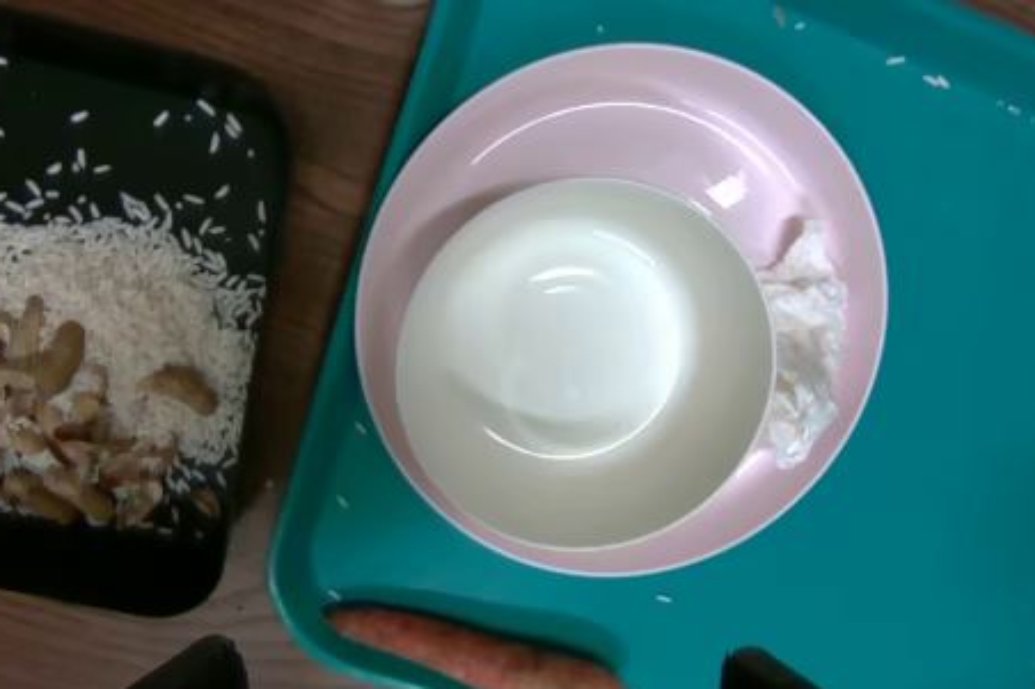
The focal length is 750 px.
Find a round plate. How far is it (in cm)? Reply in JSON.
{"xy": [653, 115], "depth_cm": 25.3}
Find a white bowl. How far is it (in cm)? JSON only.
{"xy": [587, 344], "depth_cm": 27.6}
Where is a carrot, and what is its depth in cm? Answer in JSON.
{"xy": [546, 683], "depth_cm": 29.3}
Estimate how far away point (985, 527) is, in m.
0.307
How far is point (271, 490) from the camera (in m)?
0.294
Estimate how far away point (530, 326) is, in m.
0.273
